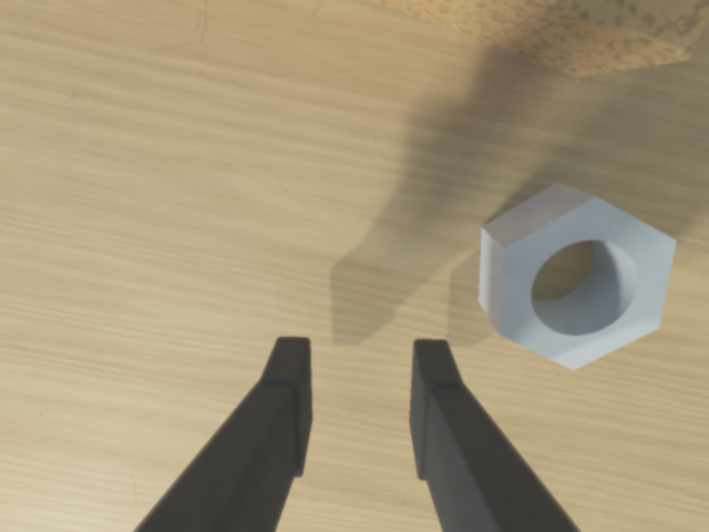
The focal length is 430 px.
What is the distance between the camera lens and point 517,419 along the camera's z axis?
5.47 inches

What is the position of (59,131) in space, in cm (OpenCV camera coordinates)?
(-7.7, -3.5, 11.2)

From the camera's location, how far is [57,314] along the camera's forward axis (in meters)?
0.13

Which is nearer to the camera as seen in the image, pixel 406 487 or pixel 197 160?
pixel 197 160

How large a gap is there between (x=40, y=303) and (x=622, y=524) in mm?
208

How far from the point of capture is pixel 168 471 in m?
0.15

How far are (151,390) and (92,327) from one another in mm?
27

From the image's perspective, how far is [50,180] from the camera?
11.6 centimetres

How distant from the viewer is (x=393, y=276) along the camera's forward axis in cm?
12.3

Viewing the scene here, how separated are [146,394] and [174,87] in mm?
95

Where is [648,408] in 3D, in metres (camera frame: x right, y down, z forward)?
(0.094, 0.045, 0.136)

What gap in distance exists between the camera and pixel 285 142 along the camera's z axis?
4.38 inches

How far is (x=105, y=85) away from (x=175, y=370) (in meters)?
0.08

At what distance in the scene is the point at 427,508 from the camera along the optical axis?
15.3 cm

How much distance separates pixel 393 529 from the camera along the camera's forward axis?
15.7cm

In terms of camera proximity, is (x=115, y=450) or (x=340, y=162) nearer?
(x=340, y=162)
